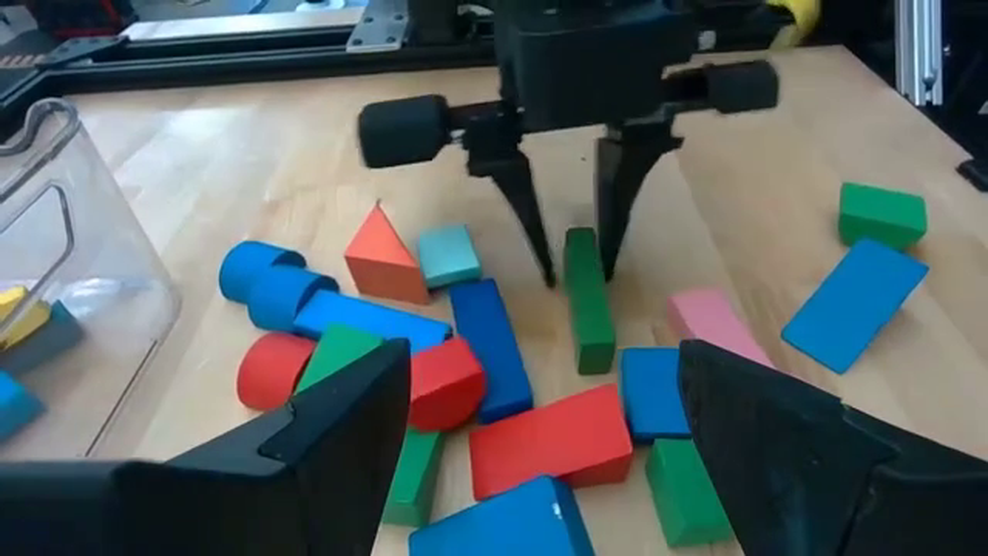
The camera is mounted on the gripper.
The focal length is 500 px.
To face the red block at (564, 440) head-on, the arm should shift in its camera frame down.
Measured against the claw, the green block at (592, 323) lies right.
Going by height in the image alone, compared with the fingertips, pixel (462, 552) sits lower.
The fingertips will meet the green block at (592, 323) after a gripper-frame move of 3.2 centimeters to the right, 3.8 centimeters down and 10.9 centimeters forward.
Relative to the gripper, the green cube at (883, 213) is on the right.
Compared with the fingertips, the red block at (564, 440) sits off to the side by 1.5 centimeters to the right.
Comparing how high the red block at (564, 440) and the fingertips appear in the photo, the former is lower.
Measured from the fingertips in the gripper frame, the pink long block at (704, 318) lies 8.4 centimeters to the right, 3.8 centimeters down and 11.3 centimeters forward.
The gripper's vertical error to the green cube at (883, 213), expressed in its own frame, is 0.2 centimeters up.
